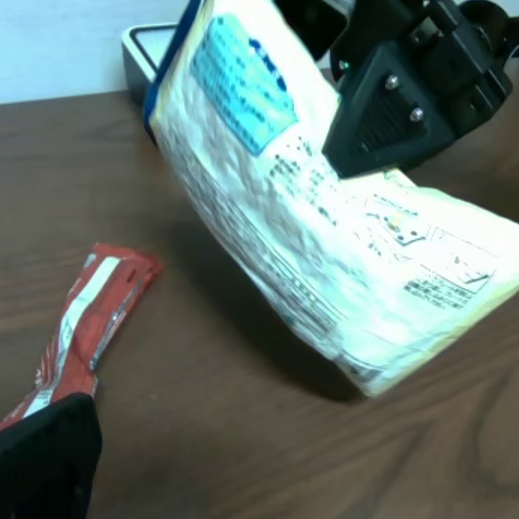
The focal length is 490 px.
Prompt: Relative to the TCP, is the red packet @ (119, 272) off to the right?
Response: No.

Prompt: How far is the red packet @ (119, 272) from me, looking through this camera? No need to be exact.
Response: ~36 cm.

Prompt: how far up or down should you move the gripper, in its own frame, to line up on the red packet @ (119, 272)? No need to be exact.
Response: 10 cm down.

